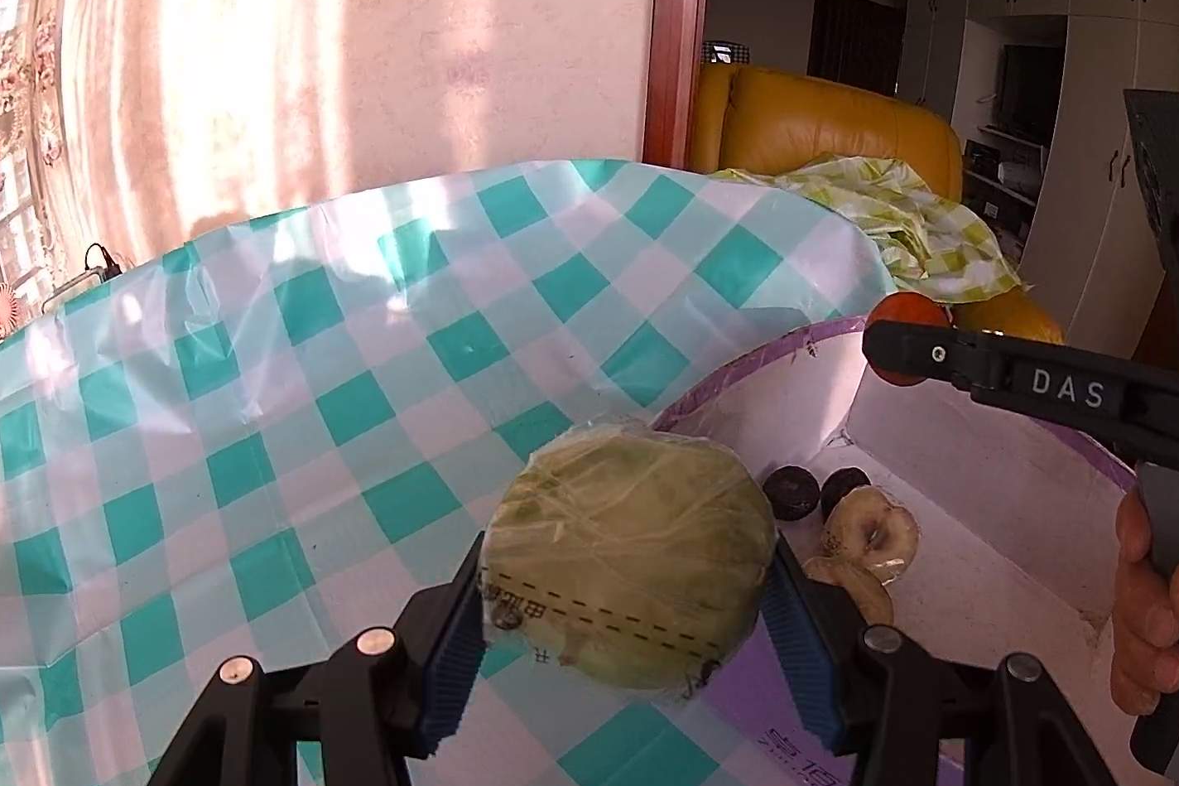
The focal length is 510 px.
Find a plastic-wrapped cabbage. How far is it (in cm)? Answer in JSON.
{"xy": [627, 552], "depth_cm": 9.3}
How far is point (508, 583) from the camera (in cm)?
9.0
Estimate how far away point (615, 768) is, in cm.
19.7
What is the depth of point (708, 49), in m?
3.04
